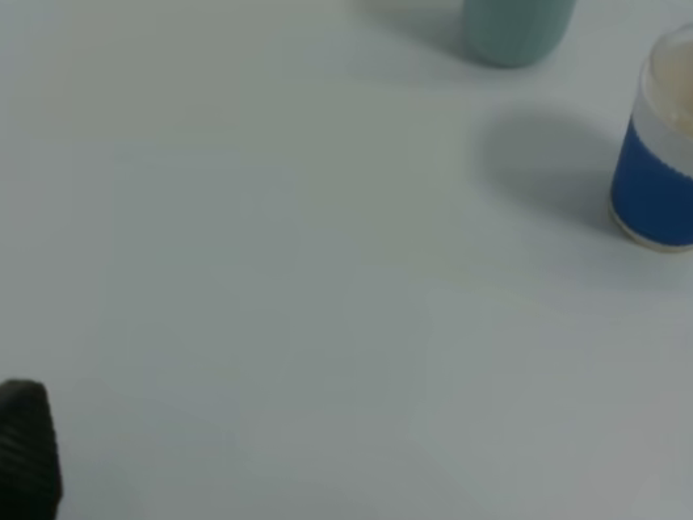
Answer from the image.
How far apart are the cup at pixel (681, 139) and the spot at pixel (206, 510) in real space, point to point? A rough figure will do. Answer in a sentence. The spot at pixel (206, 510) lies at a distance from the cup at pixel (681, 139) of about 24 cm.
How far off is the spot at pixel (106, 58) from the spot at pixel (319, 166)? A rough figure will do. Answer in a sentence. In the real scene, the spot at pixel (319, 166) and the spot at pixel (106, 58) are separated by 15 cm, point to point.
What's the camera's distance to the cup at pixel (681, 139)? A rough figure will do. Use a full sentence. The distance from the camera to the cup at pixel (681, 139) comes out to 33 cm.
